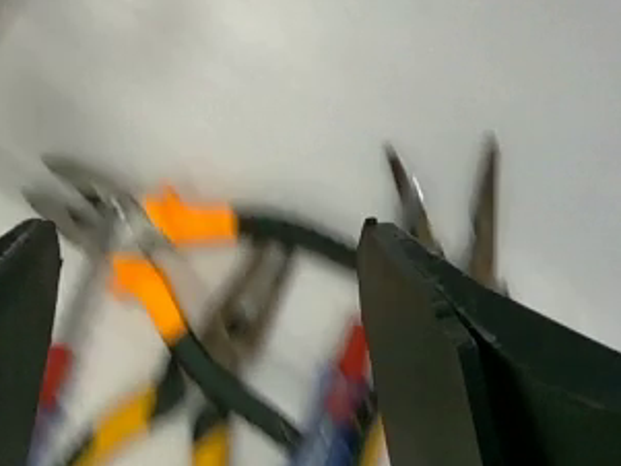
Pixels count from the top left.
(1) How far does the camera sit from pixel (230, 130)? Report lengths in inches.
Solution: 12.8 inches
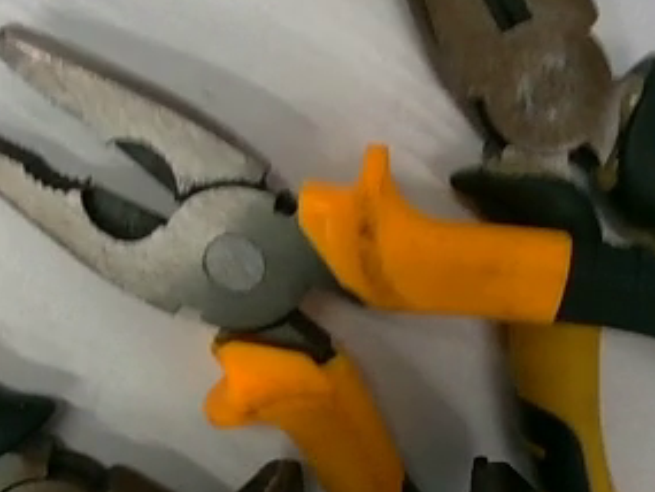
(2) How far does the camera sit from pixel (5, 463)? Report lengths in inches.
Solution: 5.2 inches
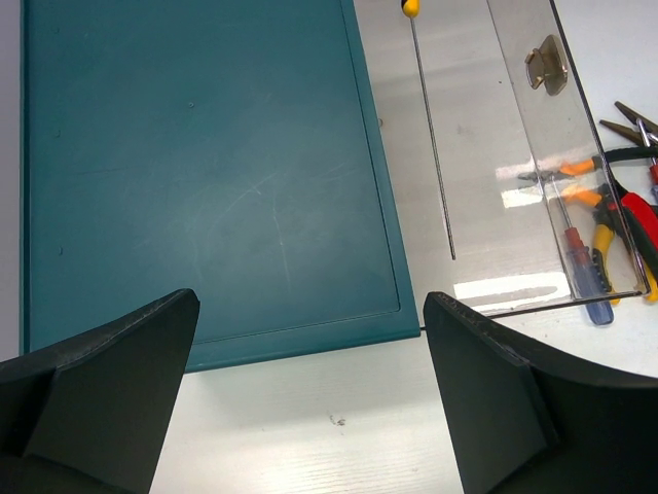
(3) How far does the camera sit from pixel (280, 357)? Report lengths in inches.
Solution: 8.6 inches
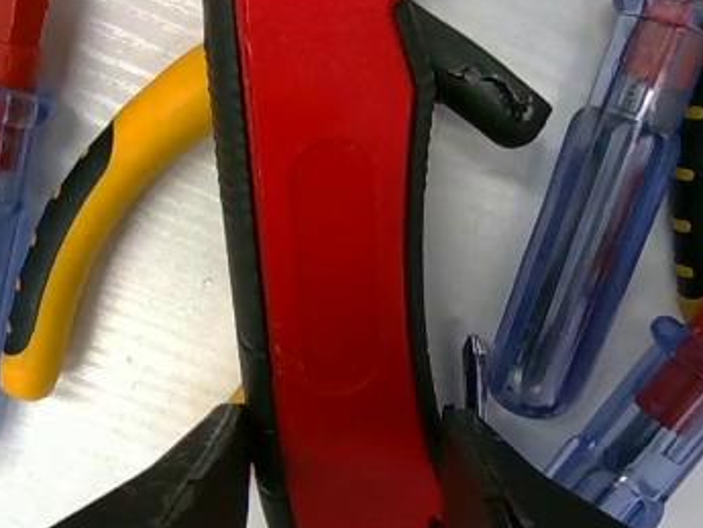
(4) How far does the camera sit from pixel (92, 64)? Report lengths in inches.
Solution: 5.9 inches
